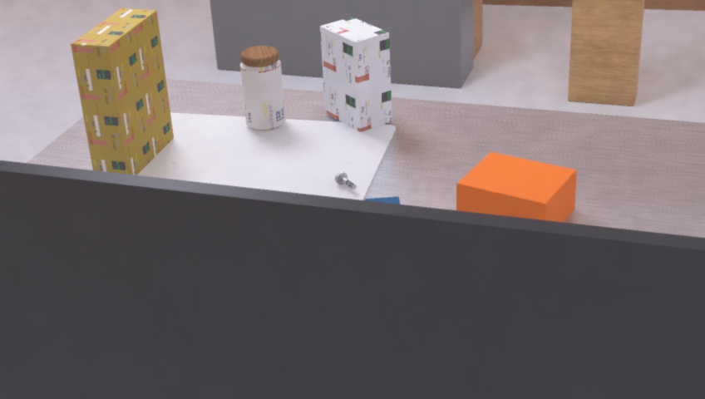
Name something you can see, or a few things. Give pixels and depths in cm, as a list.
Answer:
- bolt [343,179]: 162.9 cm

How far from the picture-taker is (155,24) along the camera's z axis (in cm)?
170.9

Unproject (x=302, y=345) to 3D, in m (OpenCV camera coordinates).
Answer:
(-0.048, 0.139, 1.070)

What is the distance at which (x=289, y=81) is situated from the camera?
3.722 m

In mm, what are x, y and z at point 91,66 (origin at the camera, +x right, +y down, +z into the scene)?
(-373, -190, 1603)

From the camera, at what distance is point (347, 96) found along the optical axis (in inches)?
70.75

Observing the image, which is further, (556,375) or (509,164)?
(509,164)

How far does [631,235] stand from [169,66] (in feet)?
10.291

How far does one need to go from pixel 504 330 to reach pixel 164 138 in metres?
0.924

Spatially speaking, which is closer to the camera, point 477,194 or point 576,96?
point 477,194

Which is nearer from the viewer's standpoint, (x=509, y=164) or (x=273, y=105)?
(x=509, y=164)

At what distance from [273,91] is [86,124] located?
30.5cm

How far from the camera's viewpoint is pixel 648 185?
1602mm

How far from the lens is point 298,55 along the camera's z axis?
12.210 feet

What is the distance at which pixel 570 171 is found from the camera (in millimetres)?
1516

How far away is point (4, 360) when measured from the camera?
1208mm

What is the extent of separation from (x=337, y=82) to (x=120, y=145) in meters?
0.370

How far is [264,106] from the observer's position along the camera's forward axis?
1.793 meters
